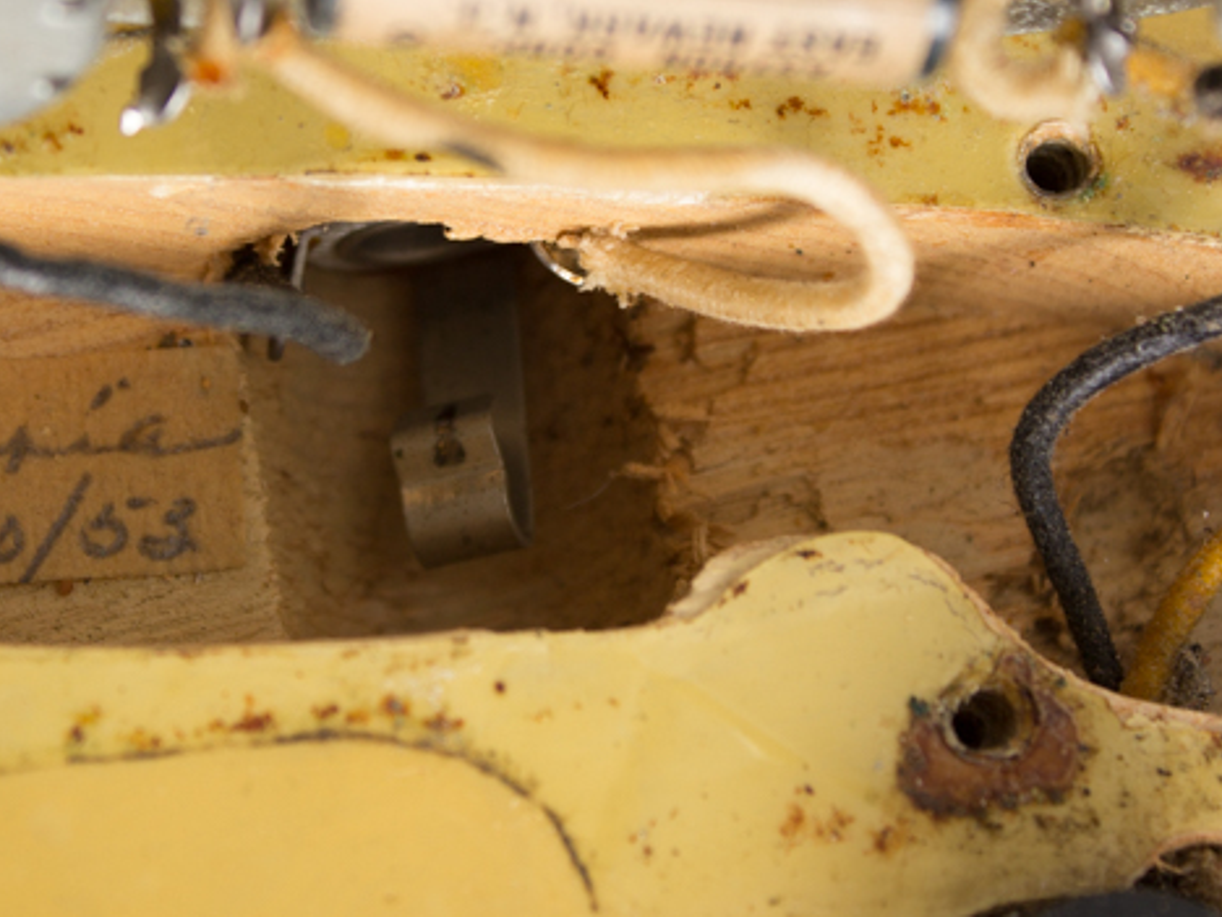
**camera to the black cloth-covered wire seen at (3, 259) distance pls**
approx. 11.2 centimetres

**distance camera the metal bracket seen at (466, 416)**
approx. 16.8 centimetres

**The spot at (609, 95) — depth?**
approx. 13.8 centimetres

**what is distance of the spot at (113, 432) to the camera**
approx. 15.8 centimetres

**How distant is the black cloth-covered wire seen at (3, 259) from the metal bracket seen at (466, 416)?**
approx. 6.2 centimetres

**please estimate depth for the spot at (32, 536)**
approx. 15.4 centimetres

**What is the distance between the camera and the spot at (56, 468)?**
approx. 15.6 centimetres

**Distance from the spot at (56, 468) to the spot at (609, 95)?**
approx. 4.8 centimetres

